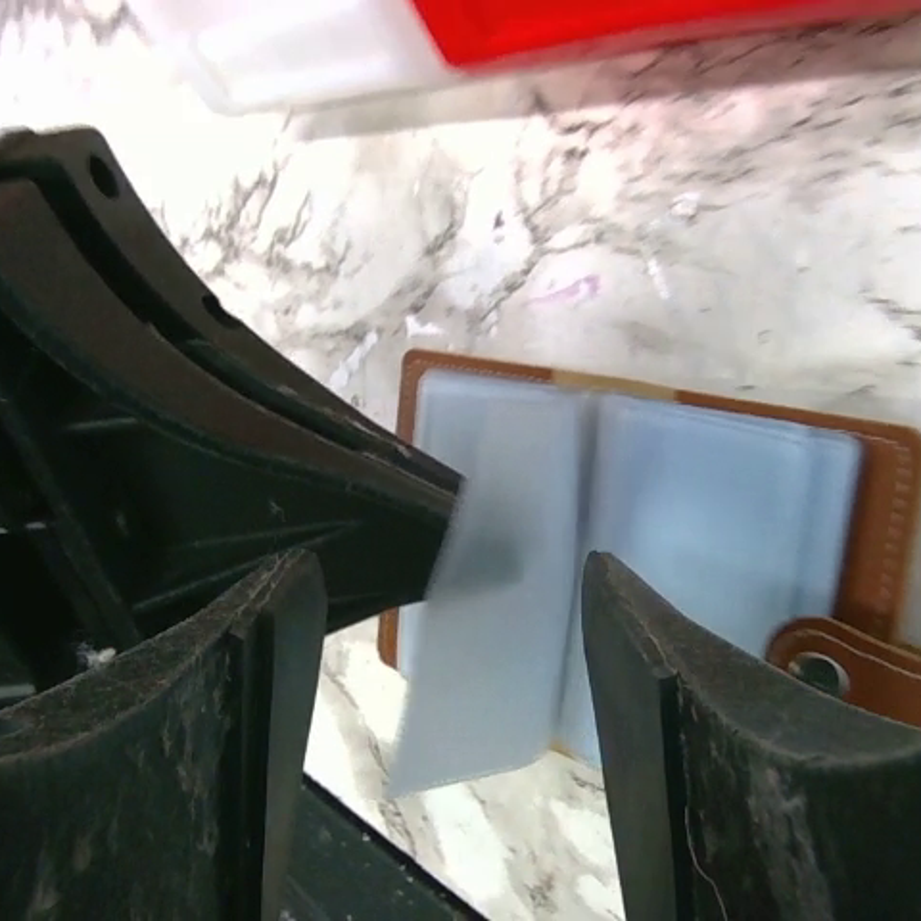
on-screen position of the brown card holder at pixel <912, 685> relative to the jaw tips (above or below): below
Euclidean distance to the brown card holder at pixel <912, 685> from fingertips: 0.083 m
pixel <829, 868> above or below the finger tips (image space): below
